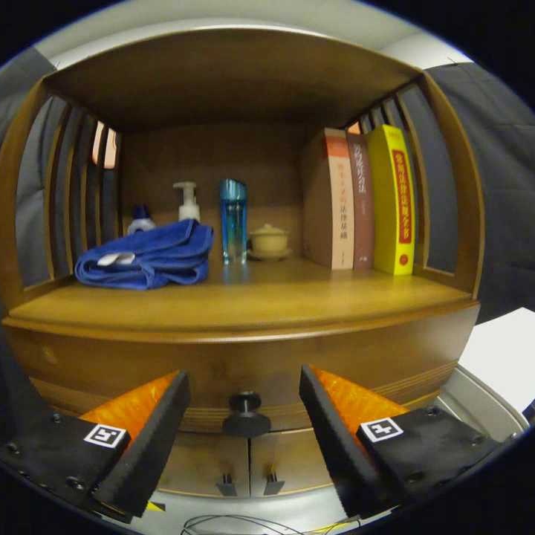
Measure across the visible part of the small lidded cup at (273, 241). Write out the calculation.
True size ≈ 7.6 cm
Opposite edges: (249, 241), (287, 241)
Size in pixels = 287 - 249 = 38 px
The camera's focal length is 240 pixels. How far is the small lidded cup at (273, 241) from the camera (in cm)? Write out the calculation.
Distance = focal length * true size / size in pixels = 240 * 7.6 / 38 = 48.0 cm
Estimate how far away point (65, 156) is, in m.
0.276
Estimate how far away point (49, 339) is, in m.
0.174
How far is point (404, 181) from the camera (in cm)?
28.0
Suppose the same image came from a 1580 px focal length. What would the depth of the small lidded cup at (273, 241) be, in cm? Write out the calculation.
Distance = focal length * true size / size in pixels = 1580 * 7.6 / 38 = 316.0 cm
